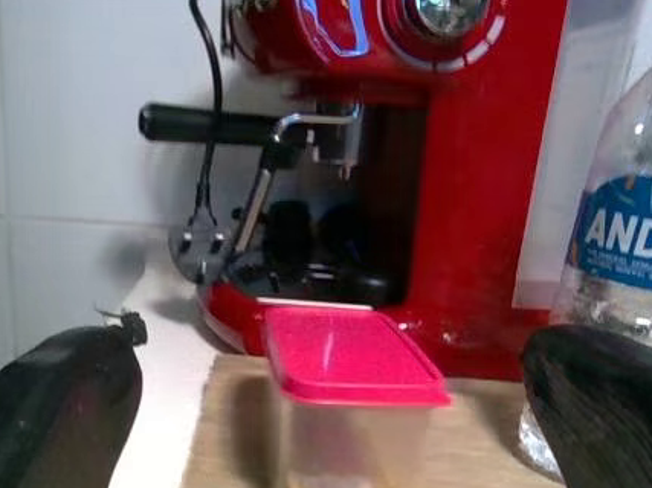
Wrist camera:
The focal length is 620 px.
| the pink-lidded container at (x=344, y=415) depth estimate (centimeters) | 22 |
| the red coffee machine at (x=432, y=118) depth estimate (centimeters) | 36 |
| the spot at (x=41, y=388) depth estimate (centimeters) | 7 |
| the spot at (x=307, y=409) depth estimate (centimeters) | 22 |
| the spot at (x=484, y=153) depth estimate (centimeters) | 36 |
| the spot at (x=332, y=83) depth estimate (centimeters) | 35 |
